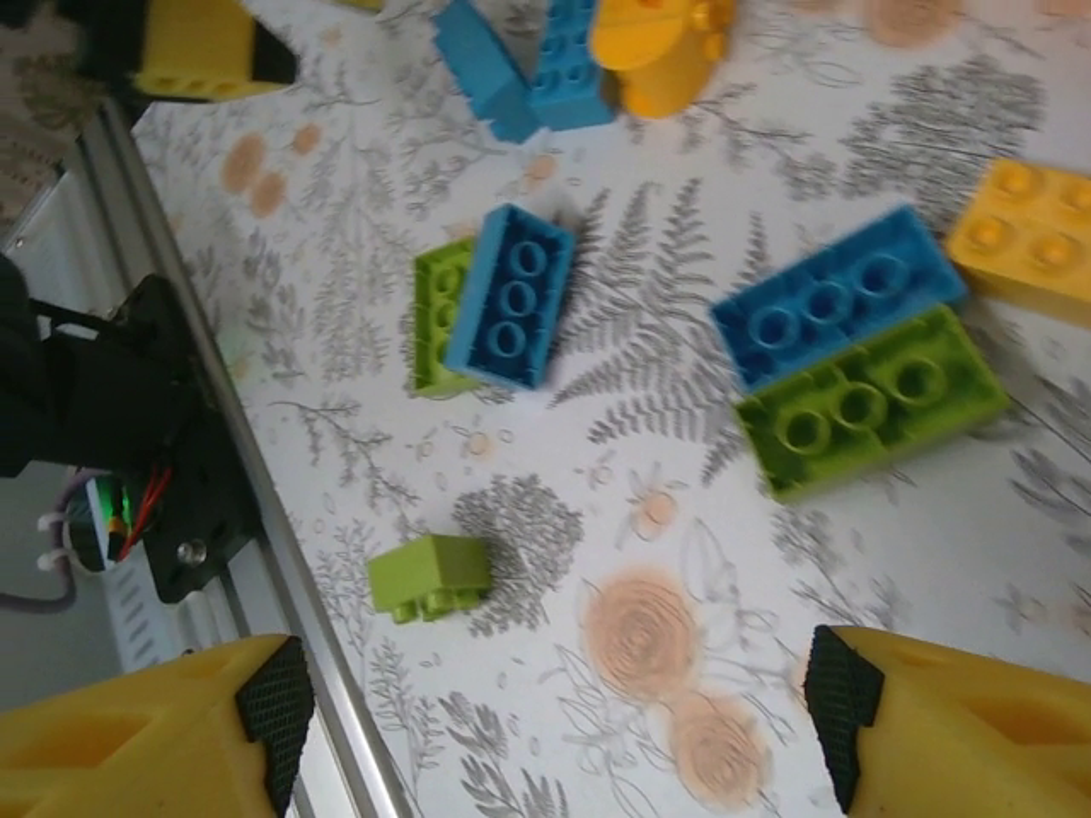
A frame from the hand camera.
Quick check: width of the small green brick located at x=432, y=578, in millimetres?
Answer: roughly 30mm
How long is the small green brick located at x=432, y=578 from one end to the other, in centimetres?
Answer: I make the small green brick located at x=432, y=578 about 4.4cm.
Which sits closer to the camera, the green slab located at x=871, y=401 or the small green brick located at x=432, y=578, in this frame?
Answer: The green slab sits closer.
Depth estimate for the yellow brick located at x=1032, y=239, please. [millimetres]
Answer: Its depth is about 174mm.
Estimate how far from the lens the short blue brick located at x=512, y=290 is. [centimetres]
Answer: Its depth is about 25.3cm.
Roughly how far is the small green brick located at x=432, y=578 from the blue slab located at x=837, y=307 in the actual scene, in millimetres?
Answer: It's about 156mm.
